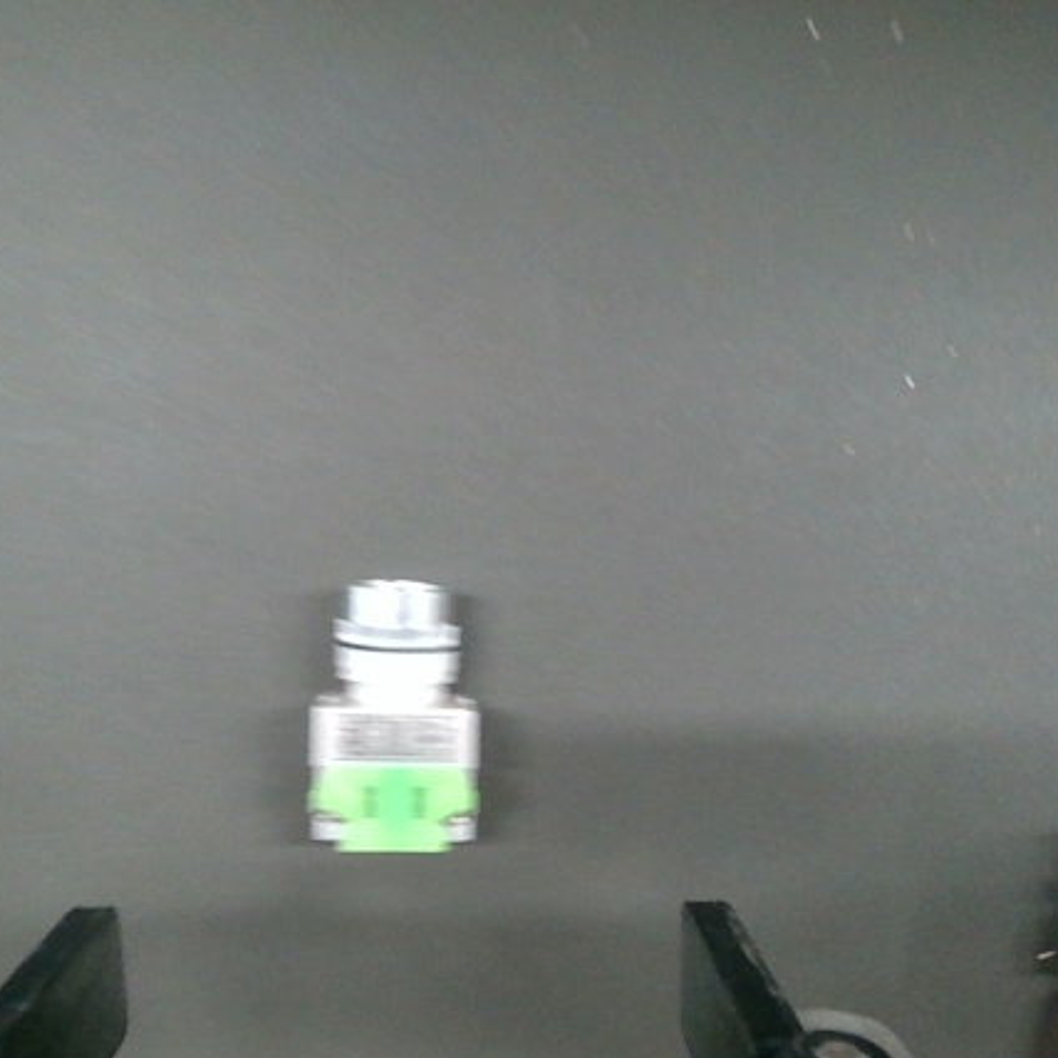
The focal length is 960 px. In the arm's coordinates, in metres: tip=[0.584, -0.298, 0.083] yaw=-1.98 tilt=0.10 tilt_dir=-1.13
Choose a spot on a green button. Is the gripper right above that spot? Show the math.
Green button: pixel (395, 747)
Where the gripper would land: (405, 859)
Gap right in the picture ≈ -0.002 m
Gap up in the picture ≈ 0.028 m
Picture right, in the arm's axes = (cos(yaw), sin(yaw)) = (cos(-1.98), sin(-1.98)) = (-0.398, -0.917)
Picture up, in the arm's axes = (-sin(yaw), cos(yaw)) = (0.917, -0.398)
Move = gap right × picture right + gap up × picture up = -0.002 × (-0.398, -0.917) + 0.028 × (0.917, -0.398) = (0.026, -0.009) m
Target = tip + move = (0.584, -0.298) + (0.026, -0.009) = (0.610, -0.307) m
Length of the move = √(0.026² + (-0.009)²) = 0.028 m
Lined up (within 0.02 m)? 0.028 ≥ 0.02, so no
